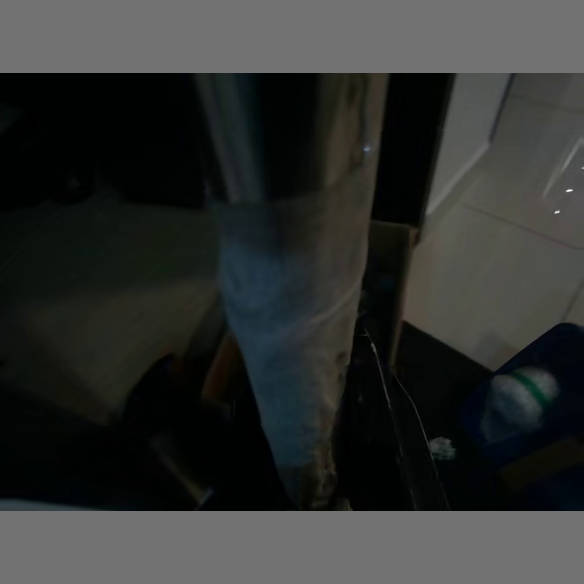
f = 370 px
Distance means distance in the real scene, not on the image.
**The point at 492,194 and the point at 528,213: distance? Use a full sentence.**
Going straight from the point at 492,194 to the point at 528,213 covers 0.093 meters.

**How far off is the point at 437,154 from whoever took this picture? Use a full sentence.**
The distance between the camera and the point at 437,154 comes out to 0.672 meters.

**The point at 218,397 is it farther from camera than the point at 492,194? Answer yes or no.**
no

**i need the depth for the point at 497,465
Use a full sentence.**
Seen from the camera, the point at 497,465 lies at a depth of 0.569 meters.

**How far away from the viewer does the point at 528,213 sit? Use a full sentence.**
Relative to the camera, the point at 528,213 sits at a depth of 0.864 meters.

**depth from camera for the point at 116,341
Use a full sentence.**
The point at 116,341 sits 0.815 meters from the camera.

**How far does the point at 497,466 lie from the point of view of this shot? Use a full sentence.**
In this image, the depth of the point at 497,466 is roughly 0.569 meters.

